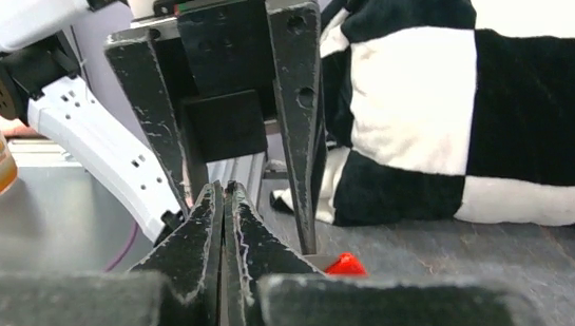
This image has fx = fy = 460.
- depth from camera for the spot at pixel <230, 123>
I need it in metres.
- 0.237 metres.
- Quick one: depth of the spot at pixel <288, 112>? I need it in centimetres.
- 20.1 centimetres.
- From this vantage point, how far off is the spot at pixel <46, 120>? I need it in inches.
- 17.5 inches.
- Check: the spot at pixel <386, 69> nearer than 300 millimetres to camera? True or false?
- False.
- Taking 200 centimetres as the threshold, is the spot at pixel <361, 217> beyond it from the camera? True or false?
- False.
